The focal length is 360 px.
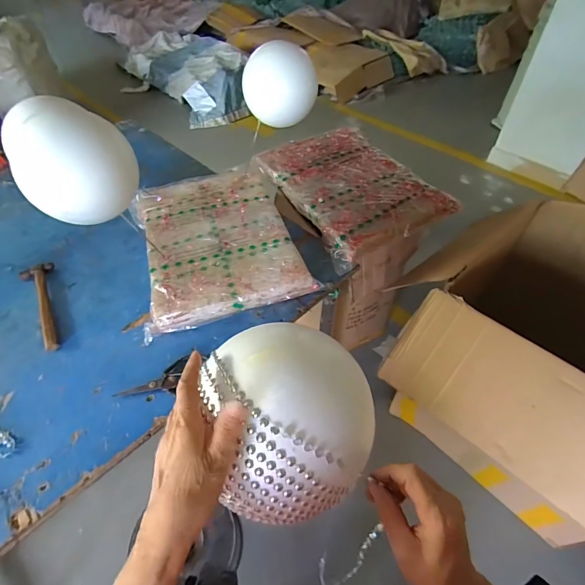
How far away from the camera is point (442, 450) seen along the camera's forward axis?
1.316 metres

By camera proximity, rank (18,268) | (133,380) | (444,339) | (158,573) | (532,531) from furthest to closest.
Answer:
(532,531) > (18,268) > (444,339) > (133,380) > (158,573)

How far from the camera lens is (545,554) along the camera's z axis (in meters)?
1.159

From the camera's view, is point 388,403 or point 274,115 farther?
point 388,403

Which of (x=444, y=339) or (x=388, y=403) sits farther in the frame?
(x=388, y=403)

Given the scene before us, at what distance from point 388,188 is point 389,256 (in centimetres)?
21.1

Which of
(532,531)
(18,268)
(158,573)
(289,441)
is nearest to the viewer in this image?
(158,573)

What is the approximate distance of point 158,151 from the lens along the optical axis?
135.9 cm

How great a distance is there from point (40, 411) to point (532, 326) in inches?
57.39

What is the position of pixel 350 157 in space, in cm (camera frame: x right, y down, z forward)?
(18.2, -42.5, 114.2)

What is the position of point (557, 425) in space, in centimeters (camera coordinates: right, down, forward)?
(54.5, 27.3, 74.7)

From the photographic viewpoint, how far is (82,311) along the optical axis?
2.762 ft

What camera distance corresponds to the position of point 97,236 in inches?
40.01

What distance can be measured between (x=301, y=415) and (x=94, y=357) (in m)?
0.618

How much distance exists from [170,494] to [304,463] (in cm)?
10.6

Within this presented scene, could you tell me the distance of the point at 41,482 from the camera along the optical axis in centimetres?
60.0

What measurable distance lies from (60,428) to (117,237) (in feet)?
1.773

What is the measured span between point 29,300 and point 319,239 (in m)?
0.737

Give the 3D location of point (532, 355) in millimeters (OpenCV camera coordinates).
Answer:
(507, 133, 764)

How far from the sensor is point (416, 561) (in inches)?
11.02

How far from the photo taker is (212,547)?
3.311 ft

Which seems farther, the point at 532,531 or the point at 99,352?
the point at 532,531

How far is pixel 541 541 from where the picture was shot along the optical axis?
3.817 feet
